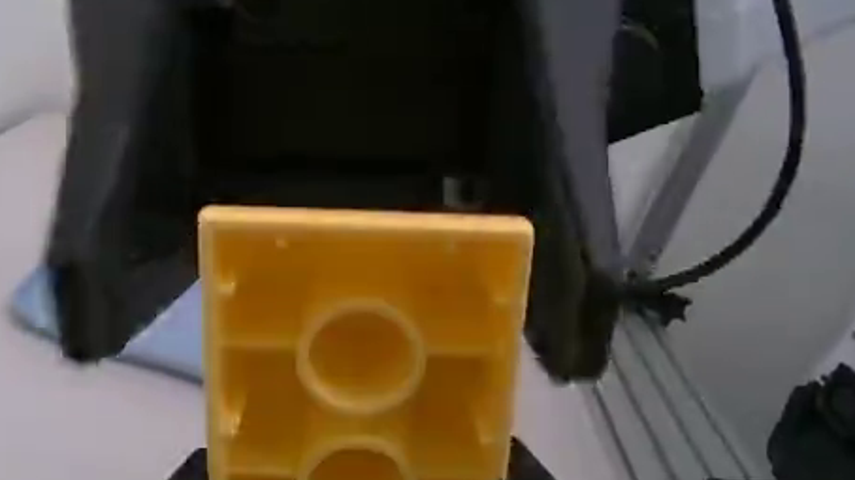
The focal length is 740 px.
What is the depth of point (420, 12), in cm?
14.4
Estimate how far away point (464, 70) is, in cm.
15.0
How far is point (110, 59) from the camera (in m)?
0.10
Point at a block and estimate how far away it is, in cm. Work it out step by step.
Location: (360, 415)
Edge pixels: (207, 407), (512, 417)
Apparent size = √((512 − 207)² + (417 − 407)²) = 305 px
Real size ≈ 3.2 cm
Distance = focal length × real size ÷ apparent size = 740 × 3.2 ÷ 305 = 7.8 cm
